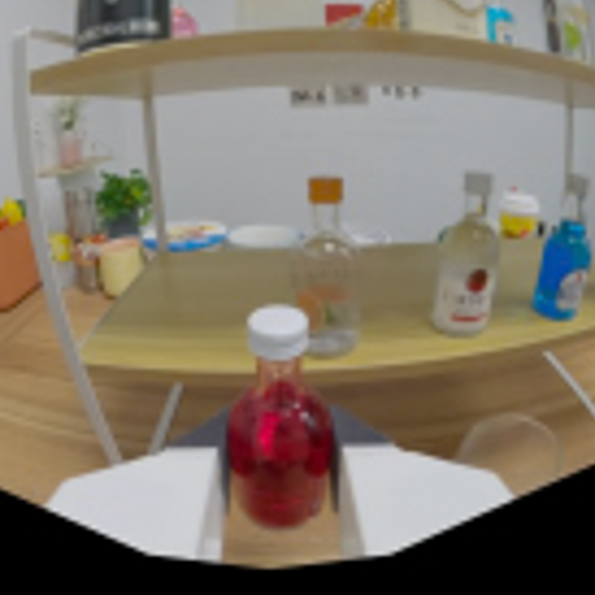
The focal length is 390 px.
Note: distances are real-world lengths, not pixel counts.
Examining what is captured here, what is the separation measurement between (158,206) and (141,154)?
5.765 feet

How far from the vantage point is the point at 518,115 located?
5.875 feet

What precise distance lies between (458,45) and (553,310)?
0.188 metres

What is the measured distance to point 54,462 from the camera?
29.4 centimetres

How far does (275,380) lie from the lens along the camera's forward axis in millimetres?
106

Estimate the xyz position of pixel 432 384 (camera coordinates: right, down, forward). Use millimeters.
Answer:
(156, 106, 418)

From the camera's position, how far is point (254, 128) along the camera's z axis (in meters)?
1.803

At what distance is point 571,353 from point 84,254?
79.6 cm

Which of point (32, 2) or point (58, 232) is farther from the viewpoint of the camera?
point (32, 2)

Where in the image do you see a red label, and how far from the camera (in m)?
[466,284], 0.205 m

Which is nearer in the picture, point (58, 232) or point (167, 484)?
point (167, 484)

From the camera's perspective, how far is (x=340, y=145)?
73.31 inches

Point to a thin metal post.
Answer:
[54, 262]

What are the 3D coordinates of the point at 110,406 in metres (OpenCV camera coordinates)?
(-0.207, 0.133, 0.386)

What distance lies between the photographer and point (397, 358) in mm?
211

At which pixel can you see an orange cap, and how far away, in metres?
[327, 193], 0.184 metres

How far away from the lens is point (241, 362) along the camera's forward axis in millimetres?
213

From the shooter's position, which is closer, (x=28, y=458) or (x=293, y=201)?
(x=28, y=458)

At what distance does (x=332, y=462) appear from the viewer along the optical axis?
0.122m

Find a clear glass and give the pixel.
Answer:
(510,445)

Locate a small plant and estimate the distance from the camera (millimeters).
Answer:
(119, 201), 1249 millimeters

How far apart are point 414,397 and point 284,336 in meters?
0.346

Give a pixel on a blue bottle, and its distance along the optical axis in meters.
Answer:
(566, 267), 0.207 meters
